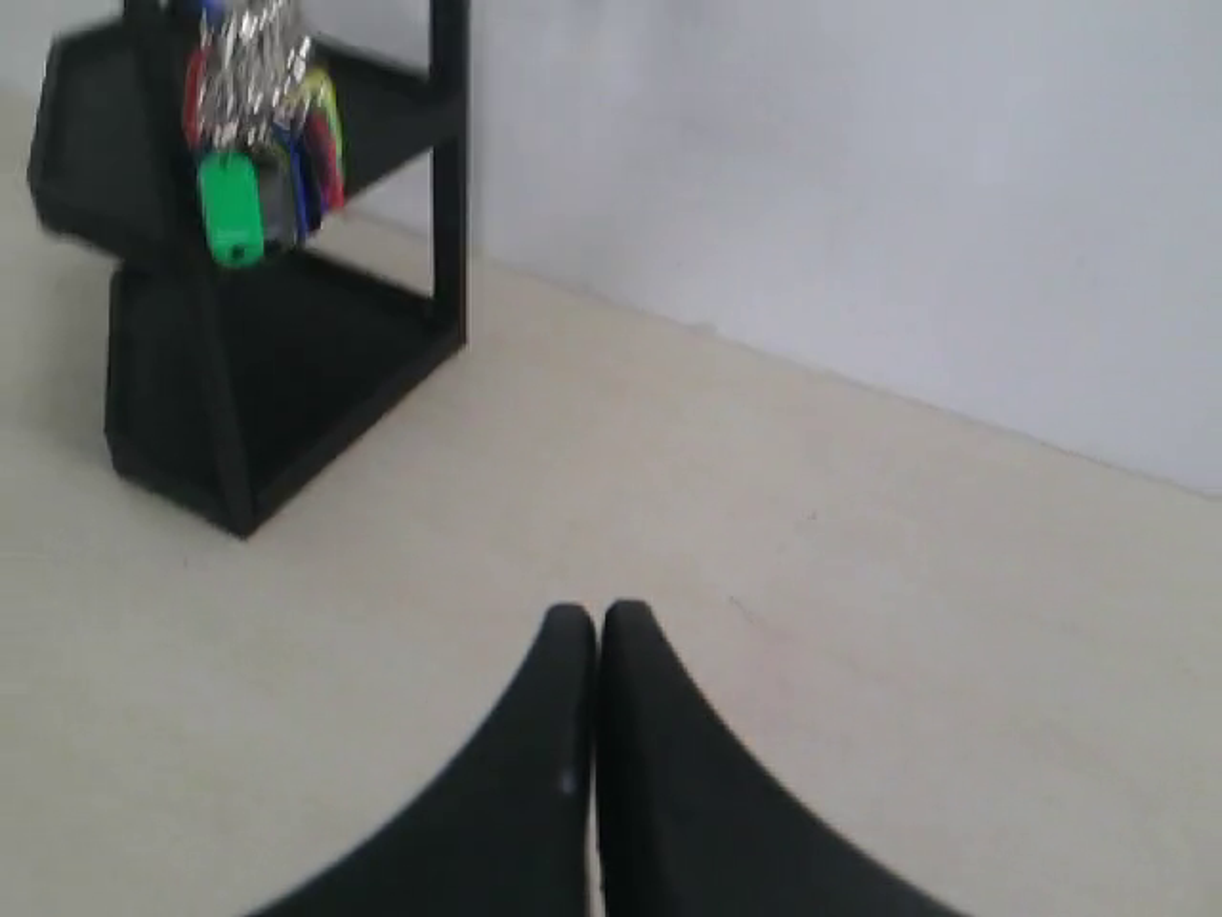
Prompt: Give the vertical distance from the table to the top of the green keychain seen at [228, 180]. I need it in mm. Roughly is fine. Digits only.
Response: 227

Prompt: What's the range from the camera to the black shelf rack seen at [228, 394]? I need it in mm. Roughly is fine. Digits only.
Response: 484

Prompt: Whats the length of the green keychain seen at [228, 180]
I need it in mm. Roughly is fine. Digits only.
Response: 48

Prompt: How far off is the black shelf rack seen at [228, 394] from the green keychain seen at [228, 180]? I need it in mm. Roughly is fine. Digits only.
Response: 126

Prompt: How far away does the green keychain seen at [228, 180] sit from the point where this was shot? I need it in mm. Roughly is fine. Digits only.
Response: 400

